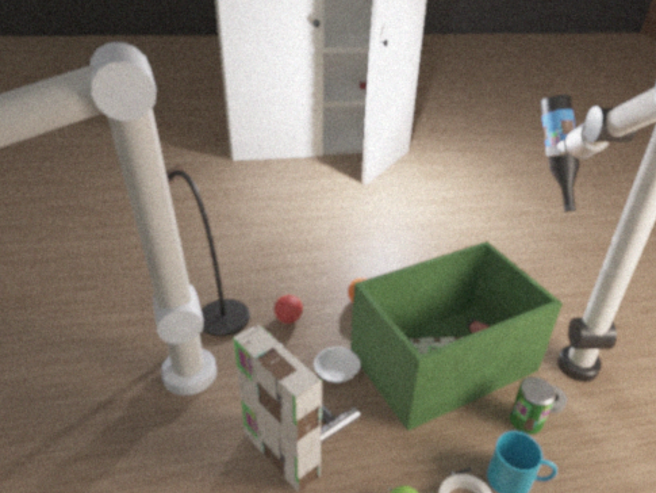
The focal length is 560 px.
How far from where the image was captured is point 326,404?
1240 millimetres

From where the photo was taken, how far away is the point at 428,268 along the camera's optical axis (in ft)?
4.310

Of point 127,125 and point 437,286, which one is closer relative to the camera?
point 127,125

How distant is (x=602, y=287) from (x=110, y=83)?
3.332ft

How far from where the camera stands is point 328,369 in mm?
1318

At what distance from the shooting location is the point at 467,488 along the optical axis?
1.075 metres

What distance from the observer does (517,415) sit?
116.5cm

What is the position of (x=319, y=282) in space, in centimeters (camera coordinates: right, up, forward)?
(-2.2, -10.2, 158.3)

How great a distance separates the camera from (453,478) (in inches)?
42.00

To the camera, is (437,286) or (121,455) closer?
(121,455)

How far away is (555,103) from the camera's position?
1.435 metres

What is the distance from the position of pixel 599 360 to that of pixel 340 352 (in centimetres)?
62.6

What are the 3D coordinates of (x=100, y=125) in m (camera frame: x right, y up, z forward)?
(-0.928, 0.494, 2.378)

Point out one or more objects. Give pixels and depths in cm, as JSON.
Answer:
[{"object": "bottle", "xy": [556, 136], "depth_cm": 143.1}, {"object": "can", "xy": [532, 405], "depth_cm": 112.1}, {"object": "mug", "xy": [521, 458], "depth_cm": 110.4}, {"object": "bowl", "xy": [337, 365], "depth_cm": 132.9}]

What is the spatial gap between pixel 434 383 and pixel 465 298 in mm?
386

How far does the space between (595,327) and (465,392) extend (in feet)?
1.077

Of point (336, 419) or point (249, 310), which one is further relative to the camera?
point (249, 310)

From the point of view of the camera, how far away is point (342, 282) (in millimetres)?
1585
